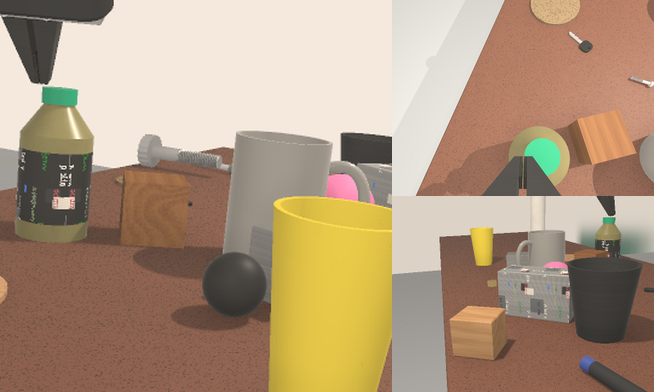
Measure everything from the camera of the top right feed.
depth of the surface at <580, 1> = 36.0 cm
depth of the block at <600, 138> = 22.6 cm
depth of the bottle at <543, 151> = 15.4 cm
depth of the key at <582, 44> = 32.7 cm
depth of the surface at <419, 41> = 134.0 cm
depth of the coaster at <555, 11> = 34.9 cm
